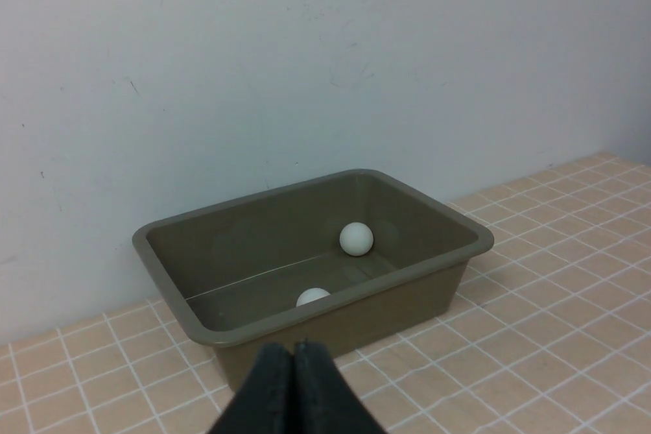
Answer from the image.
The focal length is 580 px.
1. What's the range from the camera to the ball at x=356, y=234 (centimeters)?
68.1 centimeters
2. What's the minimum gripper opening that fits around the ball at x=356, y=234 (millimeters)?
39 millimeters
